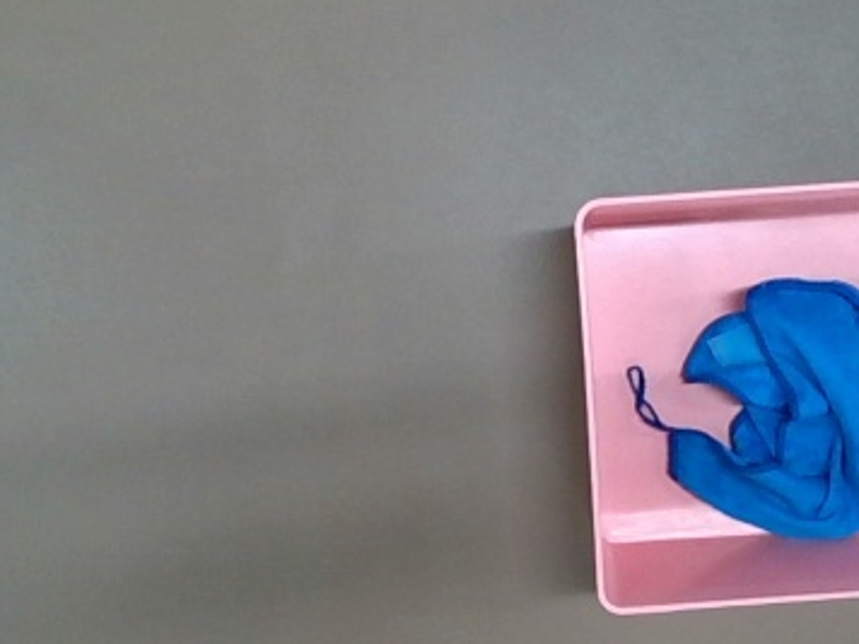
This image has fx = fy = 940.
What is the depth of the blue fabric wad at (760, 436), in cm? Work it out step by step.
Real size ≈ 16.1 cm
Edges: (760, 283), (760, 527)
Apparent size = 527 - 283 = 244 px
Depth = focal length * real size / apparent size = 940 * 16.1 / 244 = 62.0 cm
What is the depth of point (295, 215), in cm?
62.3
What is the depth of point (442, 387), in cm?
63.7
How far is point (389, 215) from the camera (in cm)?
62.1
